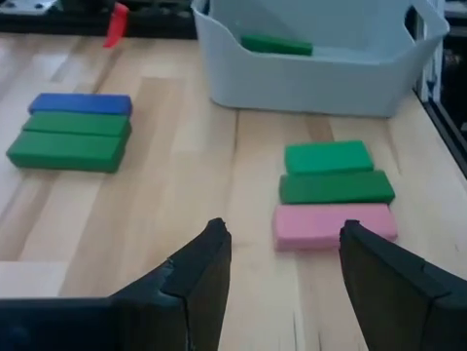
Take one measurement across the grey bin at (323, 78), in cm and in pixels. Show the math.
Real size: about 17.6 cm
Edge pixels: (203, 58), (427, 58)
Size in pixels = 427 - 203 = 224 px
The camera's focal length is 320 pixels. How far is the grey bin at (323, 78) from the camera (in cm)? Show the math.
Distance = focal length * real size / size in pixels = 320 * 17.6 / 224 = 25.1 cm
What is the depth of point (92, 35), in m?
0.360
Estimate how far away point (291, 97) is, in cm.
27.1
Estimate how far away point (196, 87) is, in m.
0.306
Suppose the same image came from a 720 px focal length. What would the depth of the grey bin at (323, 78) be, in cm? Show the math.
Distance = focal length * real size / size in pixels = 720 * 17.6 / 224 = 56.6 cm
